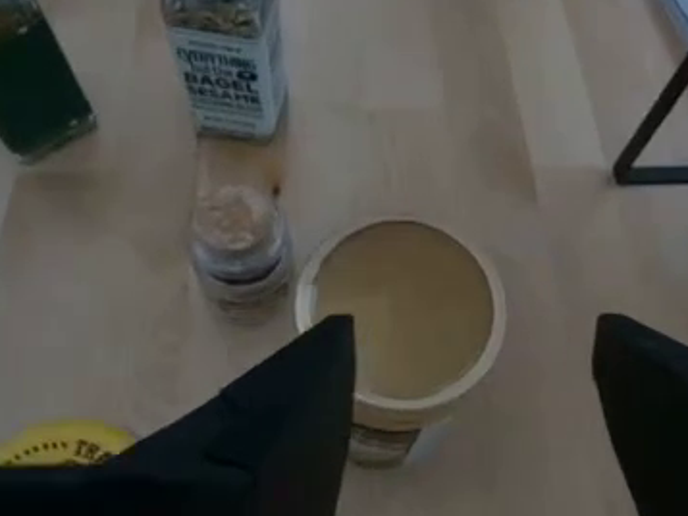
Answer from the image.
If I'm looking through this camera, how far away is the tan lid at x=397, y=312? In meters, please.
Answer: 0.173 m.
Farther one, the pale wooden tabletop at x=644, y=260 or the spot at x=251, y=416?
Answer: The pale wooden tabletop at x=644, y=260.
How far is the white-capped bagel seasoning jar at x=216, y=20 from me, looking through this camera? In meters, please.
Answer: 0.258 m.
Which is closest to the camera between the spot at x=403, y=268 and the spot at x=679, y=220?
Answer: The spot at x=403, y=268.
